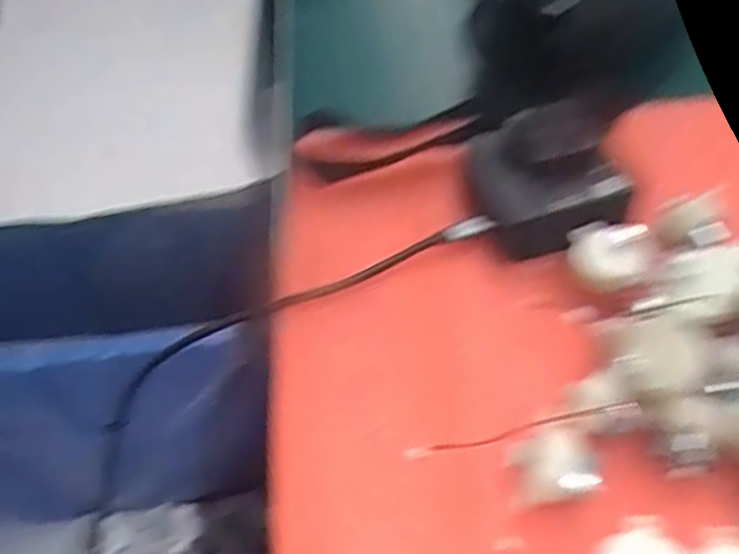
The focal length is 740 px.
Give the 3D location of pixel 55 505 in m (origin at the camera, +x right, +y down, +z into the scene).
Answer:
(-0.298, 0.217, 0.705)

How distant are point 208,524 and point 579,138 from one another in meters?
0.53

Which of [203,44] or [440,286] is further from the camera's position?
[203,44]

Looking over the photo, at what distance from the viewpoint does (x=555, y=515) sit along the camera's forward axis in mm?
290

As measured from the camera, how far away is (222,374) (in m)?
0.62

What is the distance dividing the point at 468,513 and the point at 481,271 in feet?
0.43

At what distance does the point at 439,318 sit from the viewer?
366 millimetres

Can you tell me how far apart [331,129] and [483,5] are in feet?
0.47

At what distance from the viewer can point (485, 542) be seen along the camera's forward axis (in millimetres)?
293

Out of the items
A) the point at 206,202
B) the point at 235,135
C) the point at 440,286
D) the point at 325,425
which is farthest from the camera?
the point at 235,135

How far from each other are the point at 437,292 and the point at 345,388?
0.07 m

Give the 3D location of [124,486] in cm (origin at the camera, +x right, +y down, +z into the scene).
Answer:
(-23.2, 19.8, 70.2)

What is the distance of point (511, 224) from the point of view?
38.2cm

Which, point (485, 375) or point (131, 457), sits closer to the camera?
point (485, 375)

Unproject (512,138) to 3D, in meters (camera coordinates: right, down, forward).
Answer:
(0.077, -0.074, 0.399)

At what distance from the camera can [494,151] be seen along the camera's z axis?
0.41m

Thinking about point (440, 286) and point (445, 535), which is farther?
point (440, 286)

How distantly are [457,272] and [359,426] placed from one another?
101mm

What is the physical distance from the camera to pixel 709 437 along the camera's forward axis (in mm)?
292

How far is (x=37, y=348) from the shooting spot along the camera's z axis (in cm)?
58.4

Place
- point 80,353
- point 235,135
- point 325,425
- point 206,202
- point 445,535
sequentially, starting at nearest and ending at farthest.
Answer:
1. point 445,535
2. point 325,425
3. point 80,353
4. point 206,202
5. point 235,135

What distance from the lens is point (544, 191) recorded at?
381 mm

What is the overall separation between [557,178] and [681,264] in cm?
8.8
